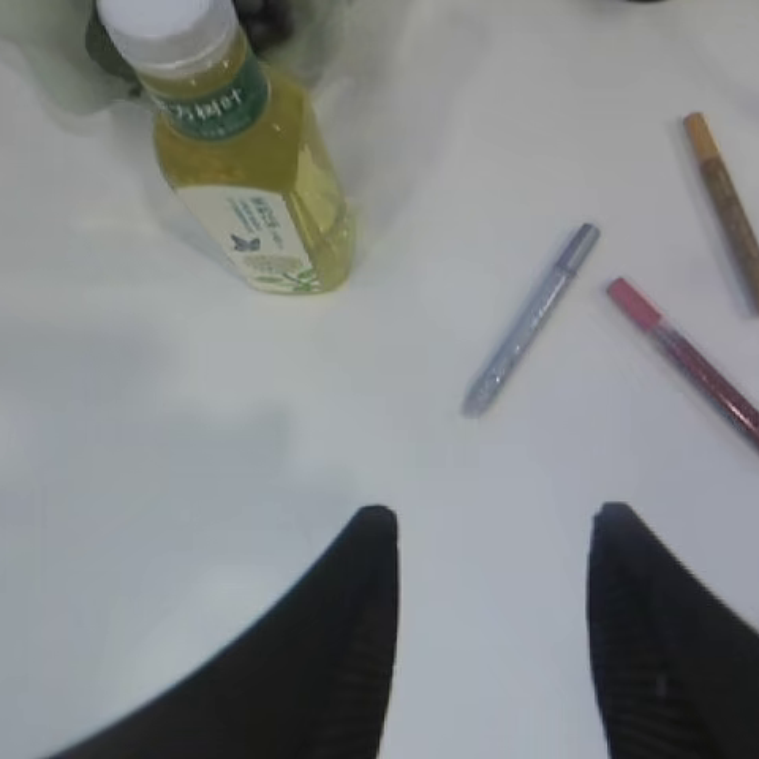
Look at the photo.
### Someone named the side of the silver glue pen near (481,396) that the bottle near (242,154) is on and got it right. Which side did they name, right or left?
Left.

### In standard pixel coordinates, does the silver glue pen near (481,396) have a smaller x-coordinate than the bottle near (242,154)?
No.

